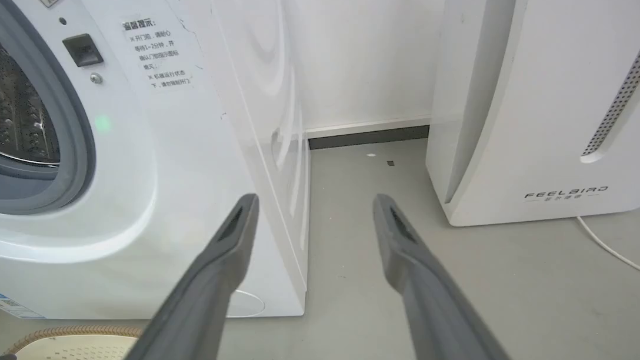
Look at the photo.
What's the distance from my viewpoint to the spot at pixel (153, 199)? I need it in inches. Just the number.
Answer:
11.6
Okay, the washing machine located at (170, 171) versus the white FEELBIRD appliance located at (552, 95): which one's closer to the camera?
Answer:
washing machine
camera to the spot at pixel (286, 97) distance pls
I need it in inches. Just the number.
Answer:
20.7
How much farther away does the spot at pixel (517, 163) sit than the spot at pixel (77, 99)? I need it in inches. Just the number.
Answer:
8.7
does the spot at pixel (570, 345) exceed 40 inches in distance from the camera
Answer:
no
